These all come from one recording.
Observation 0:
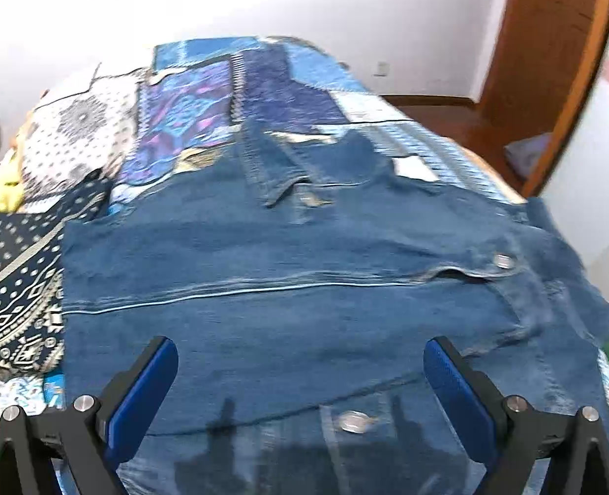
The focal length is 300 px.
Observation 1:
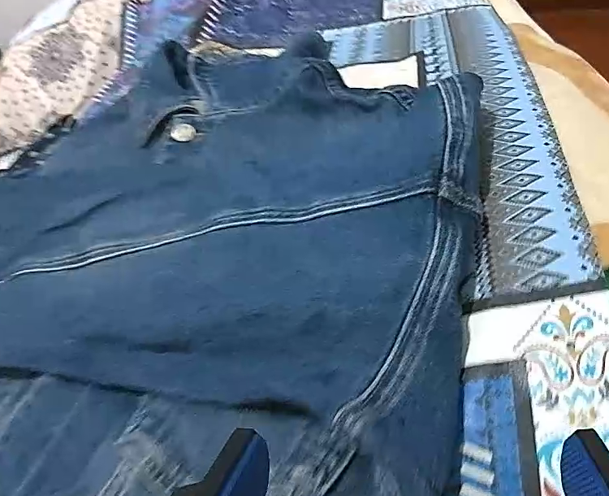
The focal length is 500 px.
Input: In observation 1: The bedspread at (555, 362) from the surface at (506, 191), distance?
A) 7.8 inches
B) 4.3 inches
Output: B
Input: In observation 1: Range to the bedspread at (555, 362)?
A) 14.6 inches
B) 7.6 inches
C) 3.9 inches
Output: B
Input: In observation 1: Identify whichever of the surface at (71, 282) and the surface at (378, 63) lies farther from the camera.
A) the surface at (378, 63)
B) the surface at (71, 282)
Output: A
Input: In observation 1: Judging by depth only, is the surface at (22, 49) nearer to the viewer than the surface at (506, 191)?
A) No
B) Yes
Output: A
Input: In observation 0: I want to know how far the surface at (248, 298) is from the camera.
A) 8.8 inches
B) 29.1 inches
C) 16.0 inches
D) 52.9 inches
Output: A
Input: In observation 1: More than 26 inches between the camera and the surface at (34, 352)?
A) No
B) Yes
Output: A
